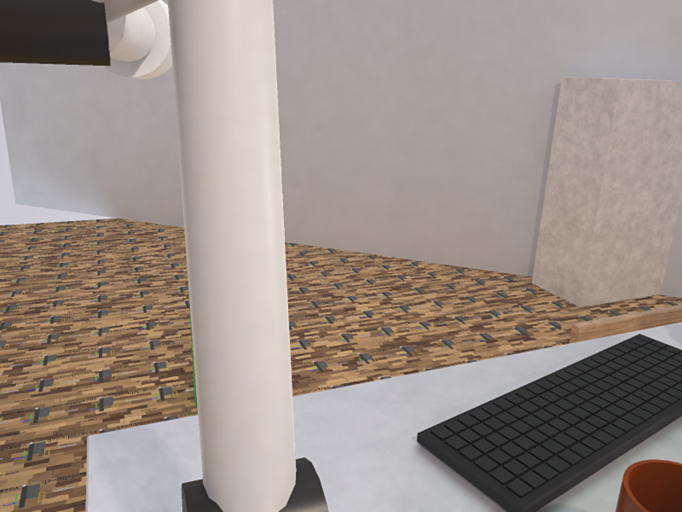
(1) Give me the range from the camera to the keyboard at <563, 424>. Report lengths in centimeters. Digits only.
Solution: 59.1
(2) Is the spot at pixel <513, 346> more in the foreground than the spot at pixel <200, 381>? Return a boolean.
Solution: False
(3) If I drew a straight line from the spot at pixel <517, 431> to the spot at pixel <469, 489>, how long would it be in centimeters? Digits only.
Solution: 9.5
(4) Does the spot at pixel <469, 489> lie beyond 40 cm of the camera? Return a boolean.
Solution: True
